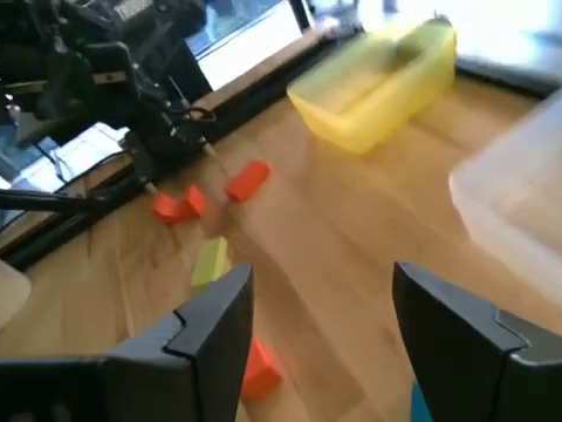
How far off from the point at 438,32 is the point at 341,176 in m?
0.211

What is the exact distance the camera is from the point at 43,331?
0.475m

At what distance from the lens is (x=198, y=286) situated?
0.401 metres

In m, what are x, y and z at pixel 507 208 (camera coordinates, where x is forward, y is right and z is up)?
(0.329, 0.201, 0.003)

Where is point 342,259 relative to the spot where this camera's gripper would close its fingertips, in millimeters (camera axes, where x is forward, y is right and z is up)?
(257, 46, -28)

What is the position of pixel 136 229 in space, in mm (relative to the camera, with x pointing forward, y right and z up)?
(545, -206, -26)

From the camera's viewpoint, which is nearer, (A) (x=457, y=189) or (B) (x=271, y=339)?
(A) (x=457, y=189)

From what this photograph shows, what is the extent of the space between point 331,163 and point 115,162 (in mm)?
453

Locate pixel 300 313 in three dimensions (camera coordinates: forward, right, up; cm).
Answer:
(34.4, 1.8, -9.3)

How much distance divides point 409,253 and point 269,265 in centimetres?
14.1

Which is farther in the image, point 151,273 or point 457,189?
point 151,273

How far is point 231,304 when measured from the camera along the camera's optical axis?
0.079 m

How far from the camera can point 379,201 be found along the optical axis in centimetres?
39.6

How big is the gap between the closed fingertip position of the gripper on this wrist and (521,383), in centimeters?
5.9

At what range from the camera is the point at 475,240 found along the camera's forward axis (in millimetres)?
315

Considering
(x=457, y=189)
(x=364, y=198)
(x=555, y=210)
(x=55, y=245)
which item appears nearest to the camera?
(x=457, y=189)

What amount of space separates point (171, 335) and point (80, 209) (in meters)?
0.591

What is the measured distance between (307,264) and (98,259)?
12.62 inches

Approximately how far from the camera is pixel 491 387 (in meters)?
0.061

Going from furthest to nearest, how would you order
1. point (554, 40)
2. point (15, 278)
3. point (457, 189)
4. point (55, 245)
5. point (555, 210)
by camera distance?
point (55, 245) > point (15, 278) > point (554, 40) > point (555, 210) > point (457, 189)

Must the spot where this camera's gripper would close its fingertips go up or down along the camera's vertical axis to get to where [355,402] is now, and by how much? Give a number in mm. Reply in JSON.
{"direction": "down", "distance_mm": 121}

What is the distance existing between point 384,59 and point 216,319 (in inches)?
21.76

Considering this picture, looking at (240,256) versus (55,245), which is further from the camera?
(55,245)

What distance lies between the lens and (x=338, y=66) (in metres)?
0.525

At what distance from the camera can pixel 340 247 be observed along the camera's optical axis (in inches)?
14.78

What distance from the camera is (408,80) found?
1.411 feet

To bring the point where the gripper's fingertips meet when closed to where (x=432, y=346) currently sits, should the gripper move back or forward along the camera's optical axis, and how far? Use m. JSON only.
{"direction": "back", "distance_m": 0.028}
